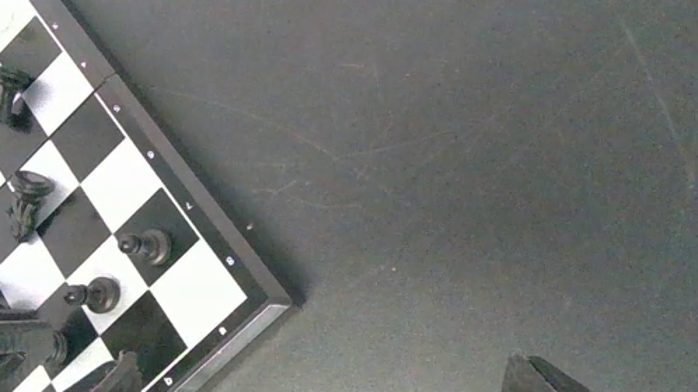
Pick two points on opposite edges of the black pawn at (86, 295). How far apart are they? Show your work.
True span ≈ 2.2 cm
Edges: (65, 295), (119, 295)
Apparent span = 119 - 65 = 54 px
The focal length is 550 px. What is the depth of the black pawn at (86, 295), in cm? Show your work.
Distance from the camera = focal length * true span / apparent span = 550 * 2.2 / 54 = 22.4 cm
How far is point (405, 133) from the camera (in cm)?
22.7
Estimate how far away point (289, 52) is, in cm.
25.1
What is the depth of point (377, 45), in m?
0.24
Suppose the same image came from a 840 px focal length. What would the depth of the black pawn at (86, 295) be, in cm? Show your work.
Distance from the camera = focal length * true span / apparent span = 840 * 2.2 / 54 = 34.2 cm
